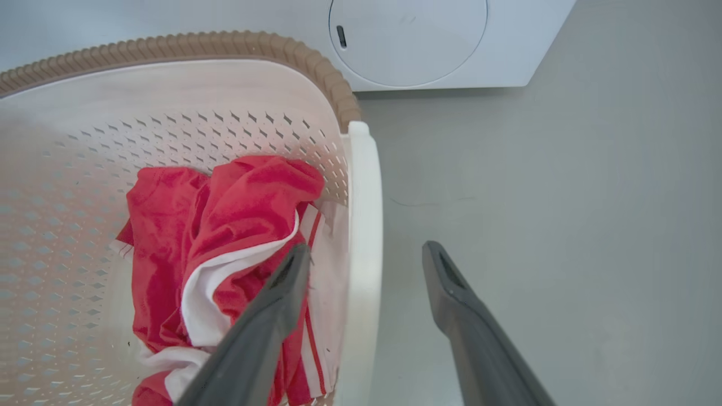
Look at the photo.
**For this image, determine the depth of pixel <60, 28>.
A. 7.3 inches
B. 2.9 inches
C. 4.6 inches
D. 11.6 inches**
A.

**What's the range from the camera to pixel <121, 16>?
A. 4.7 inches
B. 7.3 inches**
B.

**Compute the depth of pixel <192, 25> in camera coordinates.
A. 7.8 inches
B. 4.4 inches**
A.

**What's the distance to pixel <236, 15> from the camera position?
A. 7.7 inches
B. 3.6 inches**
A.

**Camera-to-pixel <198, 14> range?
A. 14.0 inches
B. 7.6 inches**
B.

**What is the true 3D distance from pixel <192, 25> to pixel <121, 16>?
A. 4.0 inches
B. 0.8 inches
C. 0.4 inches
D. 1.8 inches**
D.

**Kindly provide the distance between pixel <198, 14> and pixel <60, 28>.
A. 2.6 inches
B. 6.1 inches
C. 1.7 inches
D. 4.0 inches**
D.

